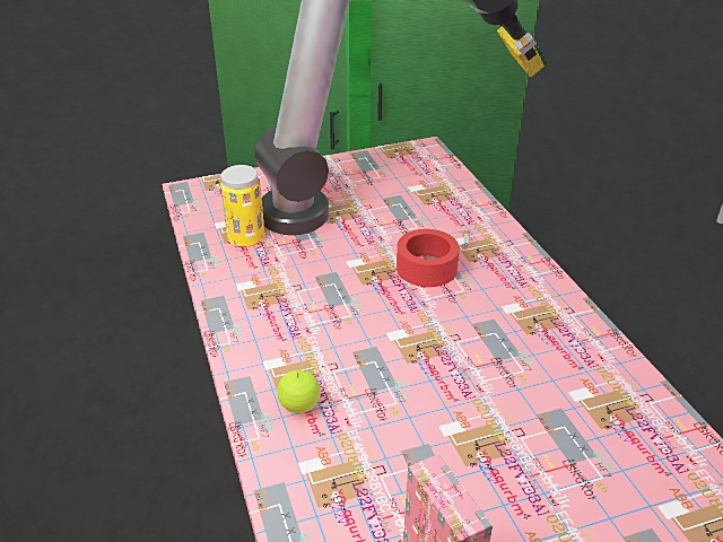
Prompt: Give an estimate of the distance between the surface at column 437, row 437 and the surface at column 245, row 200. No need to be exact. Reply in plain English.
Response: The Euclidean distance from the surface at column 437, row 437 to the surface at column 245, row 200 measures 0.5m.

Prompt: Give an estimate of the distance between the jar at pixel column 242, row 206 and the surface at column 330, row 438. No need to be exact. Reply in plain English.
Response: The Euclidean distance from the jar at pixel column 242, row 206 to the surface at column 330, row 438 measures 0.5m.

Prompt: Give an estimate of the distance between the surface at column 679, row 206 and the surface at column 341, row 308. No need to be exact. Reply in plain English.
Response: The Euclidean distance from the surface at column 679, row 206 to the surface at column 341, row 308 measures 1.9m.

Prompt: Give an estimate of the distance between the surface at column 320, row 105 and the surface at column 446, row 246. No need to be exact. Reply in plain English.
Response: The Euclidean distance from the surface at column 320, row 105 to the surface at column 446, row 246 measures 0.3m.

